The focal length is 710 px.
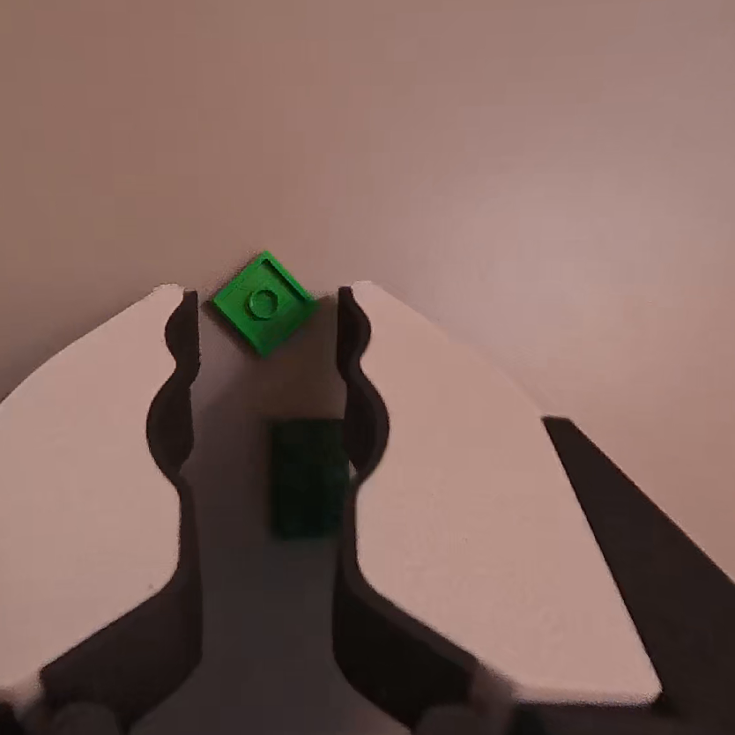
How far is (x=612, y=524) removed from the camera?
0.084 m

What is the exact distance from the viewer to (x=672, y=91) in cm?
17.1

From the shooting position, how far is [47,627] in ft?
0.213

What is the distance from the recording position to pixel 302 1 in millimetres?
151

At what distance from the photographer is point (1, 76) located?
135 mm

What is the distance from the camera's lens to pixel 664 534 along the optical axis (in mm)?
84

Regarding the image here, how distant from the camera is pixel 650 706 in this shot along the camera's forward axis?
2.66 inches

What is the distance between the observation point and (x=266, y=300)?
14.4cm

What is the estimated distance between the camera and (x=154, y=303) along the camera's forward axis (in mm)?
114
